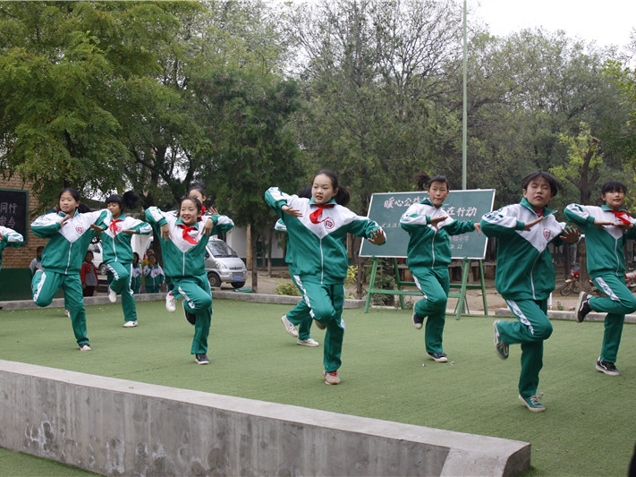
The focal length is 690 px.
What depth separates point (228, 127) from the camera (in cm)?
1864

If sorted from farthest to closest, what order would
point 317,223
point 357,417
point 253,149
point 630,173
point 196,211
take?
point 630,173, point 253,149, point 196,211, point 317,223, point 357,417

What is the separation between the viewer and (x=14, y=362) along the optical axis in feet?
19.7

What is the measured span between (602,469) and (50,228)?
22.3 ft

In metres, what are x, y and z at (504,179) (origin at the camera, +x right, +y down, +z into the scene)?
(8.19, -2.60, 30.29)

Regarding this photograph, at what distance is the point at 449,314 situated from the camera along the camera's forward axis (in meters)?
12.9

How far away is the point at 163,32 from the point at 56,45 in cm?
250

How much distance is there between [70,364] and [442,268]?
4.24 metres

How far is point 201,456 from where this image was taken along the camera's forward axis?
4327 mm

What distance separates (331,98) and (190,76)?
4551 millimetres

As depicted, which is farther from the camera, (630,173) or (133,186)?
(630,173)

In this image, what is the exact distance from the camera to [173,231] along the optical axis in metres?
7.51

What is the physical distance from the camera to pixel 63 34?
14.5 meters

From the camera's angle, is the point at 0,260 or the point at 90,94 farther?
the point at 90,94

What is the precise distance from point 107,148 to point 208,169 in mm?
5395

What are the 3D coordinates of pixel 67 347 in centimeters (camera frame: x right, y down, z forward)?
(-315, 137, 877)

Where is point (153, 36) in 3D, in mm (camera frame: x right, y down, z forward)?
(-3800, -4670, 16051)

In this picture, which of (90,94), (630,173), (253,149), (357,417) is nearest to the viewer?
(357,417)

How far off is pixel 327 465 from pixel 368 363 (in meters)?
3.67

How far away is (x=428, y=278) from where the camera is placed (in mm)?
7759

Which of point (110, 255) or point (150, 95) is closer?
point (110, 255)

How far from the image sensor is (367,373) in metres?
6.82

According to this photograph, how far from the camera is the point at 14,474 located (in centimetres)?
496
